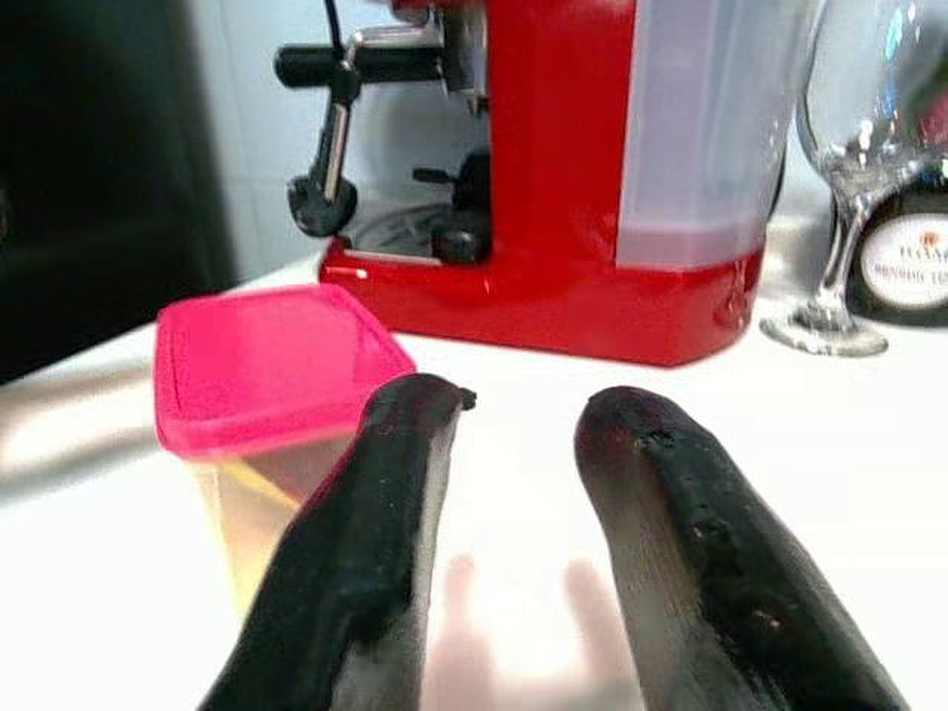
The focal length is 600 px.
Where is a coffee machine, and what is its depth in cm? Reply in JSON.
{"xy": [600, 236], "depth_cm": 29.9}
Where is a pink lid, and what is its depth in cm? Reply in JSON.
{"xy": [261, 371], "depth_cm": 15.9}
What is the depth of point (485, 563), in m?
0.18
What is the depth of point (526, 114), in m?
0.29
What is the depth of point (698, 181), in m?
0.28
